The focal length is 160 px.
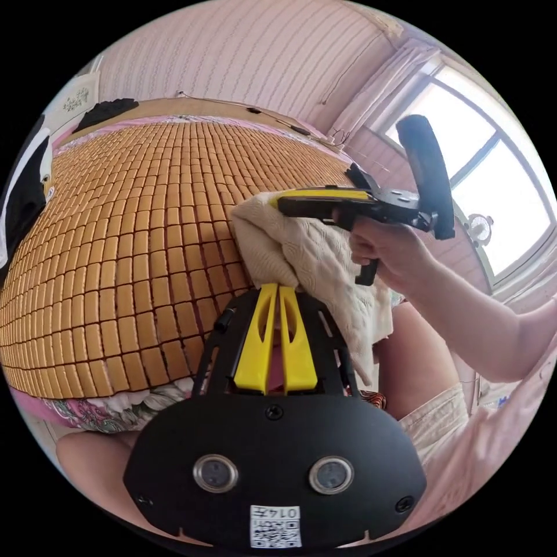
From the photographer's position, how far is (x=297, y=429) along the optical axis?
0.131ft

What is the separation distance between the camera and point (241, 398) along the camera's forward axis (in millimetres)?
49

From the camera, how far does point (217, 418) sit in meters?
0.042

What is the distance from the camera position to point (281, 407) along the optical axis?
4.7 centimetres

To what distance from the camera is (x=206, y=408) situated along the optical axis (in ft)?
0.145

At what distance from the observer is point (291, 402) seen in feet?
0.158

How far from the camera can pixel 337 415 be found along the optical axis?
4.3cm

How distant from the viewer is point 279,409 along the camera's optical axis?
0.047m

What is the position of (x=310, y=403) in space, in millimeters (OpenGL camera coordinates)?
(10, -41, -48)

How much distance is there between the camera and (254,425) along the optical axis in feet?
0.134

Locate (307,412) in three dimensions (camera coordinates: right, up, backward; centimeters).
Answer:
(0.9, -4.3, -4.5)
